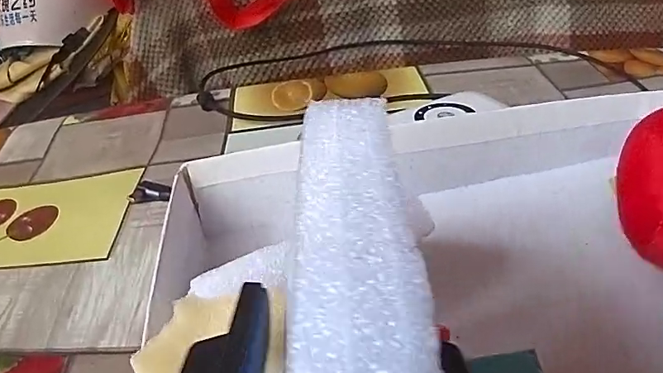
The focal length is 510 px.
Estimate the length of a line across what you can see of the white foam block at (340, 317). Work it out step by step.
Physical size ~ 2.4 cm
Endpoints: (288, 315), (433, 323)
Size in the image = sqrt((433 - 288)**2 + (323 - 315)**2) = 145 px
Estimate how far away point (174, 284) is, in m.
0.185
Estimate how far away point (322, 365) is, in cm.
7.7
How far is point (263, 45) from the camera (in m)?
0.531
